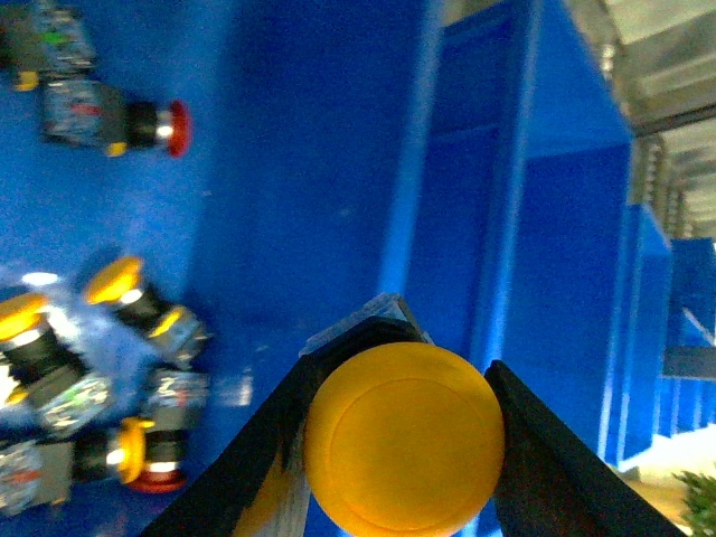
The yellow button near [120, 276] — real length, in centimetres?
approximately 3.9 cm
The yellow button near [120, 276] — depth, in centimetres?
approximately 26.9 cm
